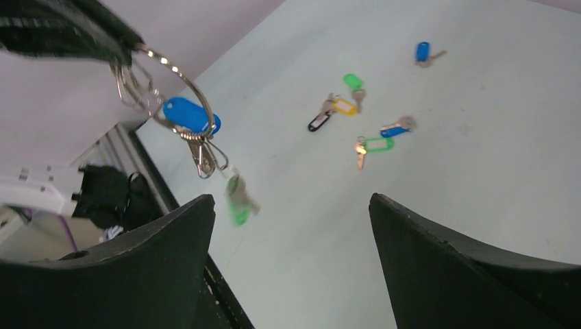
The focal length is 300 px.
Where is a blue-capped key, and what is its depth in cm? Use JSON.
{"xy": [406, 125], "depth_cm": 47.6}
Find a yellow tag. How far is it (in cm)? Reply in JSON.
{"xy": [344, 106], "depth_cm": 53.4}
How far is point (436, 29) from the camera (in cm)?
54.6
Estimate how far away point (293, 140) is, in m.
0.543
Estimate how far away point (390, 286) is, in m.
0.121
